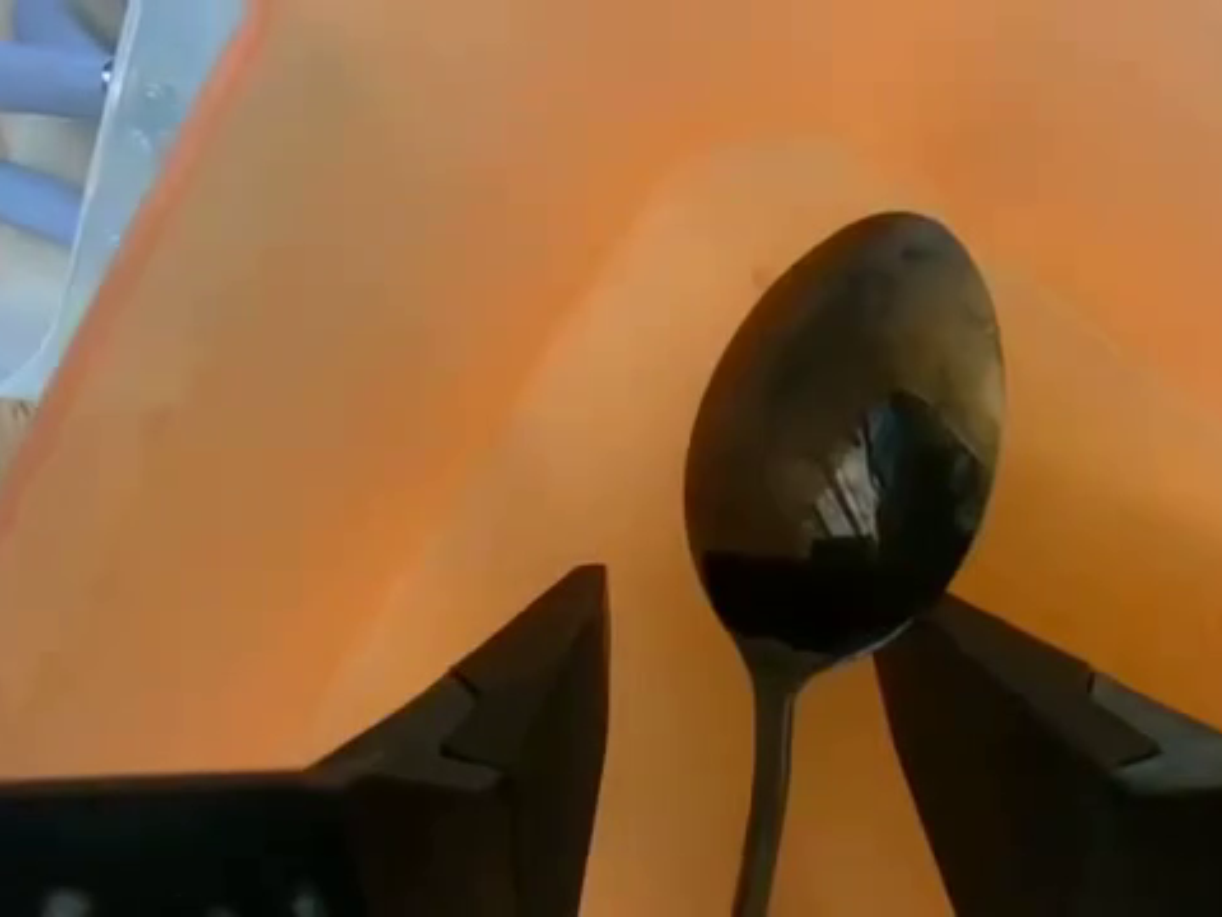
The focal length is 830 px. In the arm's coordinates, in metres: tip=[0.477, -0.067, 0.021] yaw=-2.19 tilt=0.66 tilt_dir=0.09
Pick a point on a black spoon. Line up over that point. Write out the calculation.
Black spoon: pixel (846, 436)
Where the gripper would land: (765, 598)
Error right in the picture ≈ 0.017 m
Error up in the picture ≈ 0.017 m
Picture right, in the arm's axes = (cos(yaw), sin(yaw)) = (cos(-2.19), sin(-2.19)) = (-0.580, -0.814)
Picture up, in the arm's axes = (-sin(yaw), cos(yaw)) = (0.814, -0.580)
Move = error right × picture right + error up × picture up = 0.017 × (-0.580, -0.814) + 0.017 × (0.814, -0.580) = (0.004, -0.024) m
Goal = tip + move = (0.477, -0.067) + (0.004, -0.024) = (0.481, -0.091) m
Length of the move = √(0.004² + (-0.024)²) = 0.024 m
Lined up before the move (within 0.02 m)? 0.024 ≥ 0.02, so no
